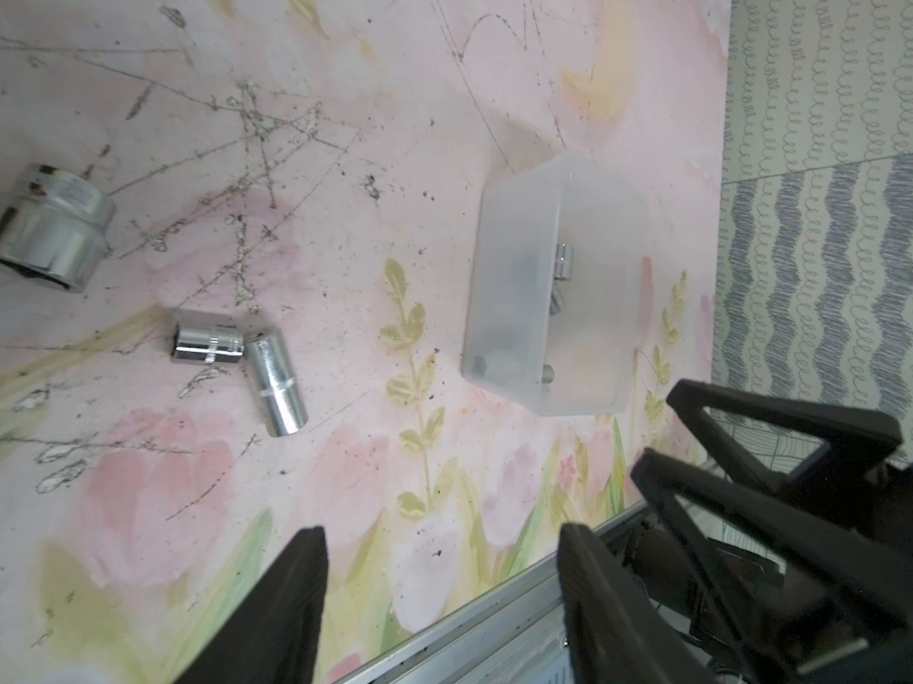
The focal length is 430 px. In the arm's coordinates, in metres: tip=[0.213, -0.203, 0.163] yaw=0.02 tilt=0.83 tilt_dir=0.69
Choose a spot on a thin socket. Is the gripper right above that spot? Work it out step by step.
Thin socket: at (266, 346)
Where the gripper would land: (243, 422)
Offset right in the image ≈ 0.004 m
Offset up in the image ≈ 0.035 m
Image right, in the arm's axes = (cos(yaw), sin(yaw)) = (cos(0.02), sin(0.02)) = (1.000, 0.020)
Image up, in the arm's axes = (-sin(yaw), cos(yaw)) = (-0.020, 1.000)
Move = offset right × image right + offset up × image up = 0.004 × (1.000, 0.020) + 0.035 × (-0.020, 1.000) = (0.003, 0.035) m
New position = tip + move = (0.213, -0.203) + (0.003, 0.035) = (0.216, -0.168) m
Distance to move = √(0.003² + 0.035²) = 0.035 m
Lined up (within 0.02 m)? 0.035 ≥ 0.02, so no
